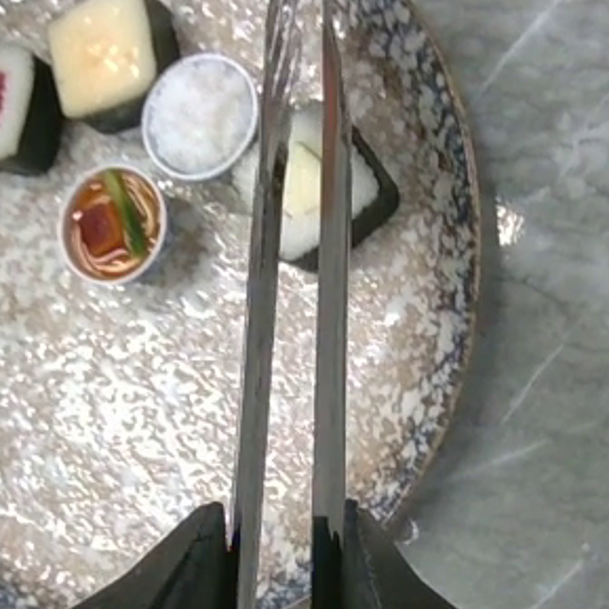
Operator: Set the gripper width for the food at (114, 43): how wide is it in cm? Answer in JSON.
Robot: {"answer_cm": 4.9}
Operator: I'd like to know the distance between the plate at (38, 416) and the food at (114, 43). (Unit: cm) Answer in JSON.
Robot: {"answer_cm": 14.0}
